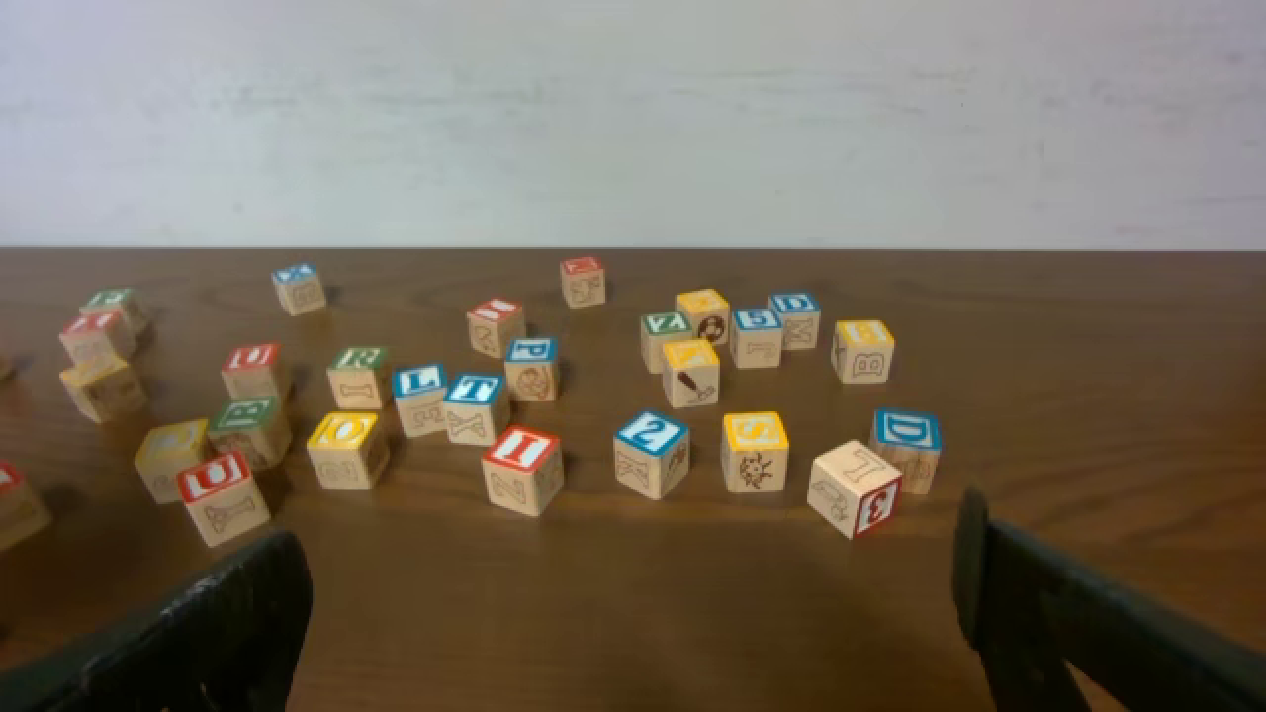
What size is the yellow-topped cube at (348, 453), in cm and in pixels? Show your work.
Actual size ≈ 4.0 cm
Endpoints: (348, 412), (348, 487)
Apparent size = 487 − 412 = 75 px
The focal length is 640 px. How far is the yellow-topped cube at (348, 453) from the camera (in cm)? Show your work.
Distance = focal length × actual size / apparent size = 640 × 4.0 / 75 = 34.1 cm
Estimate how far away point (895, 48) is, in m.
0.51
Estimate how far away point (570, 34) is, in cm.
52.7
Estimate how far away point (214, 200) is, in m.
0.64
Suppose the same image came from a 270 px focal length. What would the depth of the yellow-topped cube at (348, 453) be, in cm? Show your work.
Distance = focal length × actual size / apparent size = 270 × 4.0 / 75 = 14.4 cm
